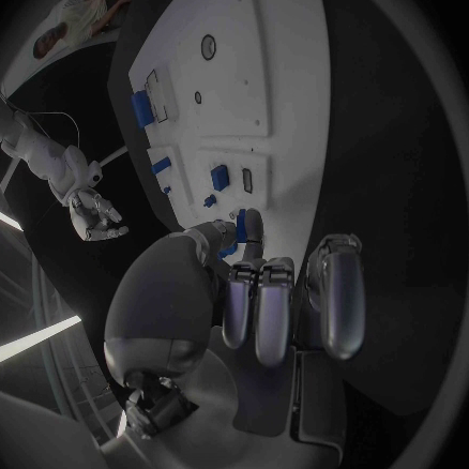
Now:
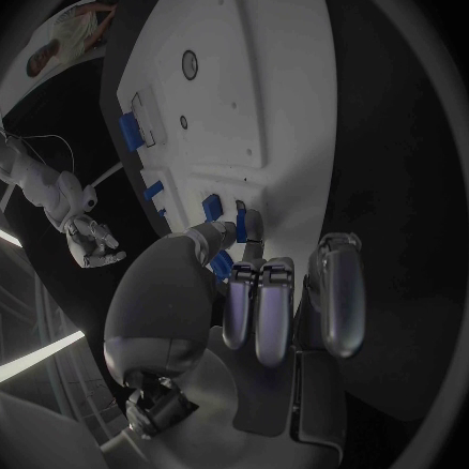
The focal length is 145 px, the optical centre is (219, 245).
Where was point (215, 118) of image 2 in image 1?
[228, 94]
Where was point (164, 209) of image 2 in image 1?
[169, 187]
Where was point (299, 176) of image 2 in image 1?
[299, 145]
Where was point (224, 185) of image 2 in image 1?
[232, 156]
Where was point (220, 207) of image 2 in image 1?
[227, 176]
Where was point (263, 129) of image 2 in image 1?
[270, 104]
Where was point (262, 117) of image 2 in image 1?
[270, 94]
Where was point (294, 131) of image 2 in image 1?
[296, 106]
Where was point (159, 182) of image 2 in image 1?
[166, 158]
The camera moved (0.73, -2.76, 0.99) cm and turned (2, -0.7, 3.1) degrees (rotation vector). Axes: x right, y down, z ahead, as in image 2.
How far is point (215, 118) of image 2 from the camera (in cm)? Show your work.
Same point in image 1: (228, 94)
Lens distortion: too large to triangulate
Depth ≈ 10.5 cm
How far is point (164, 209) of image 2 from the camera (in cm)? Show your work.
Same point in image 1: (169, 187)
Lens distortion: too large to triangulate
Depth ≈ 32.3 cm
